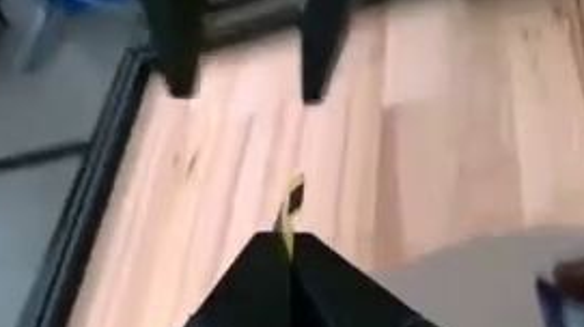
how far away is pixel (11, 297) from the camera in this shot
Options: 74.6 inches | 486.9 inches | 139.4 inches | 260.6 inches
74.6 inches
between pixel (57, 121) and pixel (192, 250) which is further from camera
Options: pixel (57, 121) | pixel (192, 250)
pixel (57, 121)
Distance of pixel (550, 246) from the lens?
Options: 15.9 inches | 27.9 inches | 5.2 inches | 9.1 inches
15.9 inches
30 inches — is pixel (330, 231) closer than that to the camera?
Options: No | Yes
Yes
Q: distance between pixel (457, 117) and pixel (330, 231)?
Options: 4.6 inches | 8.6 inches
4.6 inches
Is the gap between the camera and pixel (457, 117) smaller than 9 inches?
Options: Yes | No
No
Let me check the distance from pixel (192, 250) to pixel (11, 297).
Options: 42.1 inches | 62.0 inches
62.0 inches
